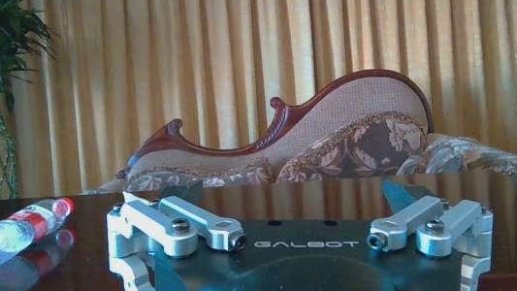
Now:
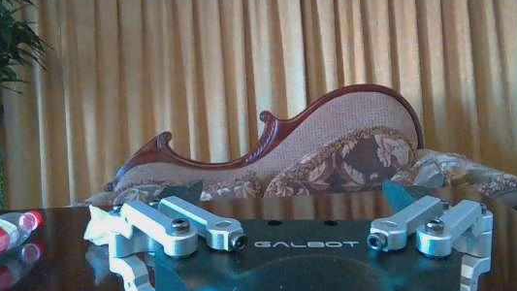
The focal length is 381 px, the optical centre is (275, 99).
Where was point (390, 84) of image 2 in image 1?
[399, 69]
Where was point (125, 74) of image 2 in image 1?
[133, 61]
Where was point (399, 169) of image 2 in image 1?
[411, 153]
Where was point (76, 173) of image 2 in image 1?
[86, 160]
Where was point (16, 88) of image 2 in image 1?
[25, 77]
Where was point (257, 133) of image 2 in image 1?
[266, 119]
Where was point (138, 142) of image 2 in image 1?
[147, 129]
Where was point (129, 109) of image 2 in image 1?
[138, 96]
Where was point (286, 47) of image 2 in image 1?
[294, 32]
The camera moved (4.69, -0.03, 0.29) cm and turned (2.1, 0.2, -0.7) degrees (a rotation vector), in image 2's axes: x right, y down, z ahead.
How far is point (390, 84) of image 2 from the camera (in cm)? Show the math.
In image 1: (399, 69)
Lens distortion: small
With the camera's turn undone = (399, 69) rotated by (-2.1, -0.2, 0.7) degrees = (398, 85)
Parallax in x = 398 - 390 = 8 px, too small to triangulate
Estimated depth ~ 256.9 cm
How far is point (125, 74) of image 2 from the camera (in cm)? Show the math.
In image 1: (133, 61)
Lens distortion: small
With the camera's turn undone = (133, 61) rotated by (-2.1, -0.2, 0.7) degrees = (132, 73)
Parallax in x = 132 - 125 = 7 px, too small to triangulate
Estimated depth ~ 262.2 cm
